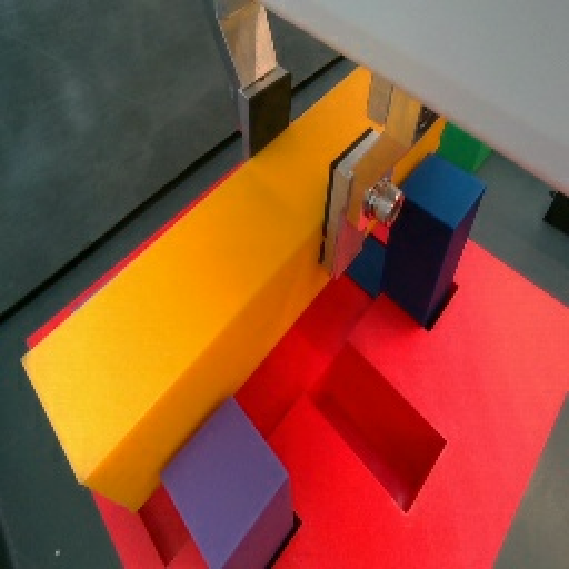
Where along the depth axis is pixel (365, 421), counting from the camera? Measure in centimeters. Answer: 21.2
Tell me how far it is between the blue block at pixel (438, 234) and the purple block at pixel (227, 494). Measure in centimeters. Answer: 12.3
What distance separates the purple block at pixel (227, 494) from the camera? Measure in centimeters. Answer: 10.7
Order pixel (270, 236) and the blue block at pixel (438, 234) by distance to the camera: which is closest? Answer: pixel (270, 236)
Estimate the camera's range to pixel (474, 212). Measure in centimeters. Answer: 16.9
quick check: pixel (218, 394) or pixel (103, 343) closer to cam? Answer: pixel (103, 343)
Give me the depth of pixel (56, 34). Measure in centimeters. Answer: 29.7
